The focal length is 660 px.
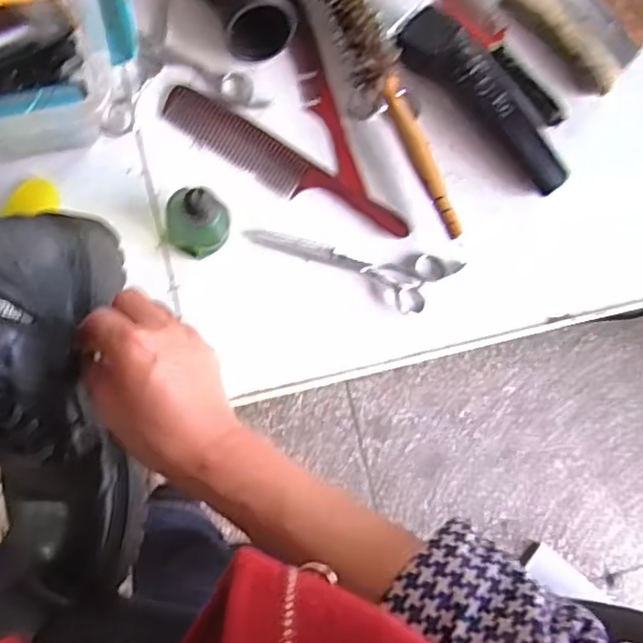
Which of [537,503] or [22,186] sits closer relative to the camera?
[22,186]

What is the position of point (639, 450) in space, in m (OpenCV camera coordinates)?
(0.655, 0.270, 1.457)

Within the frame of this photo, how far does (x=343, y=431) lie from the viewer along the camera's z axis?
129.9 centimetres

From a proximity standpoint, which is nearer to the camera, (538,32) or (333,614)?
(333,614)

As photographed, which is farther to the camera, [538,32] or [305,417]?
[305,417]

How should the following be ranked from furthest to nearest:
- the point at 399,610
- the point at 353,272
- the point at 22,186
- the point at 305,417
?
the point at 305,417, the point at 353,272, the point at 22,186, the point at 399,610

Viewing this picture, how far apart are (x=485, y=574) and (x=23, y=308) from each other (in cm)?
27.0

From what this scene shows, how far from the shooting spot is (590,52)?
0.563 m

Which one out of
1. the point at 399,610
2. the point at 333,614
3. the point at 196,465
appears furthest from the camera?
the point at 196,465

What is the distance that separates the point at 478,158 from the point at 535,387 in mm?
956

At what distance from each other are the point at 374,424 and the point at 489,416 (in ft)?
0.803

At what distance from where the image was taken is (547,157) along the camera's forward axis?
536 mm

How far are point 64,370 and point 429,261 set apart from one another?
0.291 m

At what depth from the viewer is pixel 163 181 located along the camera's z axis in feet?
1.627

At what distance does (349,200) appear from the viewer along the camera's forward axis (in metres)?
0.523

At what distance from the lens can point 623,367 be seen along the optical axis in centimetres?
147.8

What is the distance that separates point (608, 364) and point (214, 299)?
118.6 centimetres

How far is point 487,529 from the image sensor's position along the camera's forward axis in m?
1.356

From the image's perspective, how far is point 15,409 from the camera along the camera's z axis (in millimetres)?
353

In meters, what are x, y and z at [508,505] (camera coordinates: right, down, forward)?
(0.374, 0.373, 1.379)

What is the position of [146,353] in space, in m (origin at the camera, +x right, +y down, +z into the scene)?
(-0.092, 0.017, 0.342)

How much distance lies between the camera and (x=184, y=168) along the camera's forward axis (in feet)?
1.639

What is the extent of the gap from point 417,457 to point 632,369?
0.515 meters
